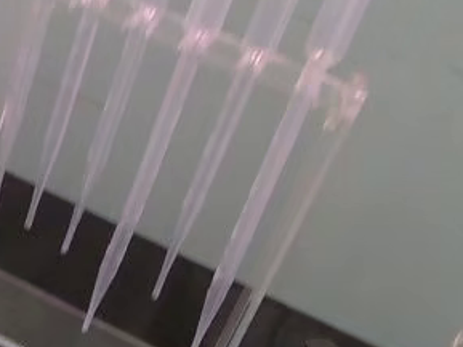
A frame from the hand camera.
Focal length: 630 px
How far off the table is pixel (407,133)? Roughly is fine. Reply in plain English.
Measured up from the table, pixel (407,133) is at 0.08 m.
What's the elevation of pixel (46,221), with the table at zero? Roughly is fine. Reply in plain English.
Measured up from the table, pixel (46,221) is at 0.00 m.
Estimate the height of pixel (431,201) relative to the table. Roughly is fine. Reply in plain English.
Measured up from the table, pixel (431,201) is at 0.02 m.
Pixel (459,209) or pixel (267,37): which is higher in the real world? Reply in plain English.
Of pixel (459,209) and pixel (267,37), pixel (267,37) is higher.
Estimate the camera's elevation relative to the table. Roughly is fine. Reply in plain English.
The camera is 0.24 m above the table.
